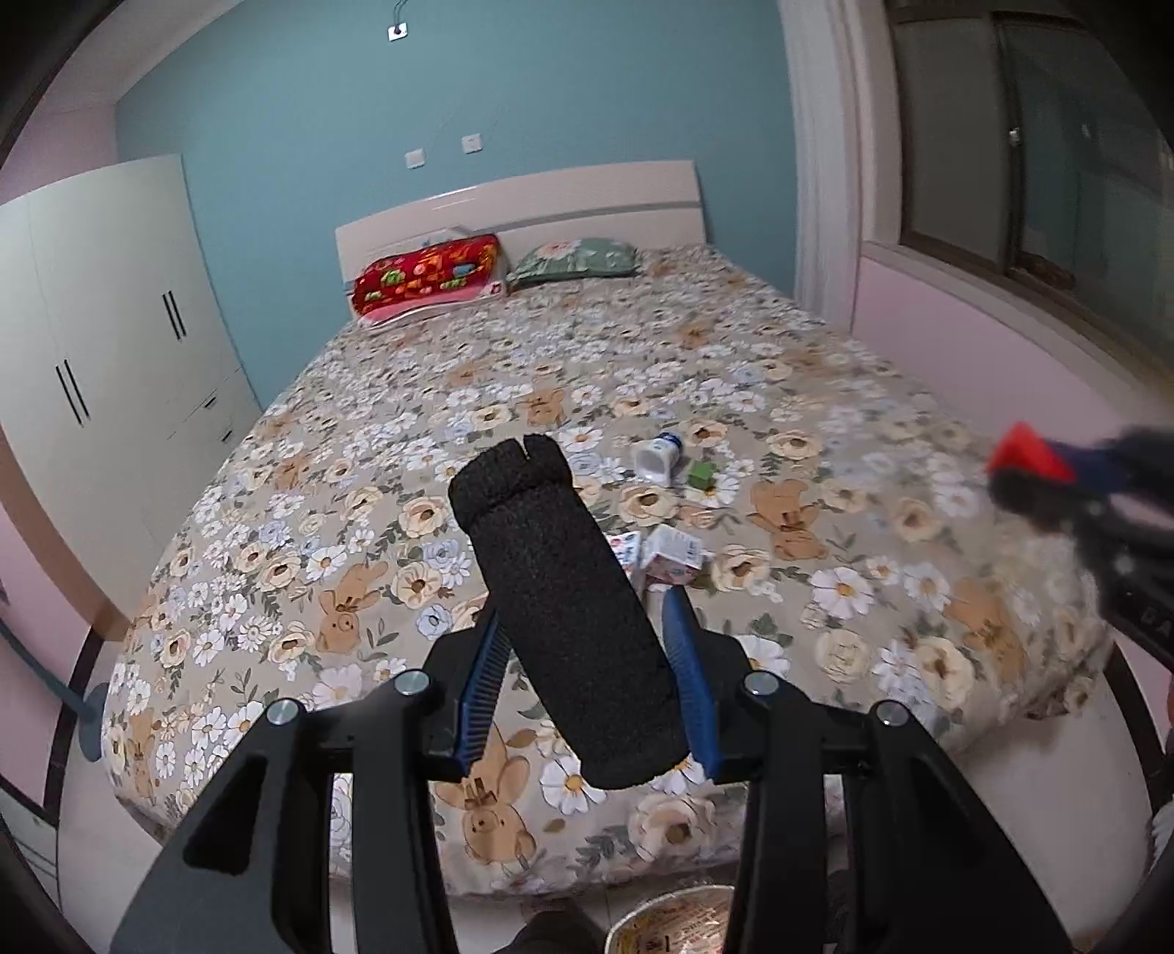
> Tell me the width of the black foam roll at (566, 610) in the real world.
Around 1.2 inches.
